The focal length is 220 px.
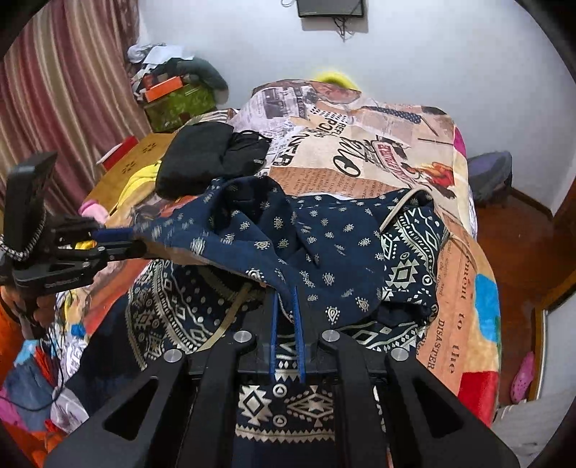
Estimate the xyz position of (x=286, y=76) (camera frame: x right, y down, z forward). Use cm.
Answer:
(3.4, -112.6, 125.1)

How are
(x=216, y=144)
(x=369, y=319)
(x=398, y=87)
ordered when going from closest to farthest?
1. (x=369, y=319)
2. (x=216, y=144)
3. (x=398, y=87)

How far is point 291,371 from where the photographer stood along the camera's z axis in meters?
0.162

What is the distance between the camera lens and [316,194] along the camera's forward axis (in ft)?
1.135

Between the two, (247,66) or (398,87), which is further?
(247,66)

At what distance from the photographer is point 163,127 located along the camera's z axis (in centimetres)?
144.9

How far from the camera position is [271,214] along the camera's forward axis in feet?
0.642

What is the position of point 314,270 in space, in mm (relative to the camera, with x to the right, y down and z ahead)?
(26, 25, 169)

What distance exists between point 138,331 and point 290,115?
2.111 feet

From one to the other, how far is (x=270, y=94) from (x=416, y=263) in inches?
27.53

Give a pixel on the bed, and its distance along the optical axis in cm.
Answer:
(364,151), 44.2 cm

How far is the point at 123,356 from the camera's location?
206mm

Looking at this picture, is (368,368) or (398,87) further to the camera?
(398,87)

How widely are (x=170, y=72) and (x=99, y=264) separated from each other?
5.438 feet

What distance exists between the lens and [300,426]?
5.36 inches

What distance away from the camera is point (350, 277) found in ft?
0.532

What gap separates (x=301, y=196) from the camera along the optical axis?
358mm

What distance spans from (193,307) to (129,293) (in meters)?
0.156
